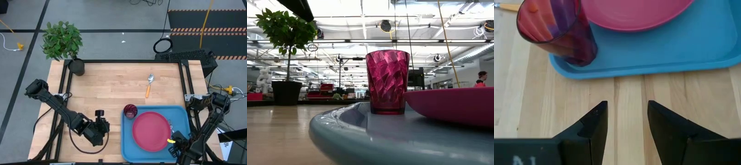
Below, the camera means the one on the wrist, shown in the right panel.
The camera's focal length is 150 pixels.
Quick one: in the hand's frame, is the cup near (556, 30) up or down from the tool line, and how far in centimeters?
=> up by 5.6
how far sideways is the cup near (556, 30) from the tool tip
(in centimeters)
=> left by 11.0
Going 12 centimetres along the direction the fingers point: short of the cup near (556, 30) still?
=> yes
